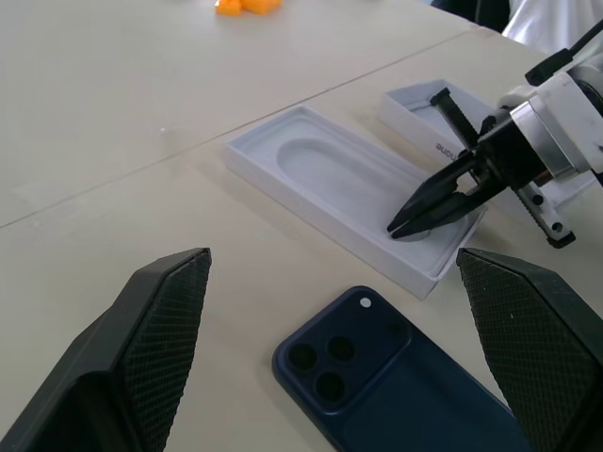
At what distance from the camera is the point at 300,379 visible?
0.551 feet

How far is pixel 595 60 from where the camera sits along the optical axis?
0.20 m

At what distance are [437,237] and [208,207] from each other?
15.1 cm

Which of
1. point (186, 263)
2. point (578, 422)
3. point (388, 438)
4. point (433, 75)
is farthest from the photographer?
point (433, 75)

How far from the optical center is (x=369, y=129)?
1.103 ft

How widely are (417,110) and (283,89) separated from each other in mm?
138

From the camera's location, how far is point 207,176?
10.17 inches

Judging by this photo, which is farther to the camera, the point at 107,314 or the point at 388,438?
the point at 388,438

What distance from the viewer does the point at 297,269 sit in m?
0.22

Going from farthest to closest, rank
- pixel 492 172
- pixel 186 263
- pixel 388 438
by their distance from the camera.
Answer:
pixel 492 172, pixel 388 438, pixel 186 263

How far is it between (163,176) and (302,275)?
0.12 metres

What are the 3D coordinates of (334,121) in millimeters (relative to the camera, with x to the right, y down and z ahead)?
(28, -89, 310)

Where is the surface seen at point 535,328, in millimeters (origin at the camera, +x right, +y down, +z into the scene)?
(45, 19, 70)

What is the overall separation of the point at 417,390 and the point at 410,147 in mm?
220

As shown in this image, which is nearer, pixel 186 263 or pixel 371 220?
pixel 186 263

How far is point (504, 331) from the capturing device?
0.08 meters

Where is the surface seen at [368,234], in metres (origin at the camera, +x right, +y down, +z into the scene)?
(0.044, 0.004, 0.240)

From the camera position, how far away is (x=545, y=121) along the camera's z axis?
18.9 centimetres

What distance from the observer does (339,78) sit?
39.5 cm

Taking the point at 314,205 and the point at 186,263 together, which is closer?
the point at 186,263

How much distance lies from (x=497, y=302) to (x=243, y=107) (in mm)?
287

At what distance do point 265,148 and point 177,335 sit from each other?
222 millimetres

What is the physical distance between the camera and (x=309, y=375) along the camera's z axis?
171 mm
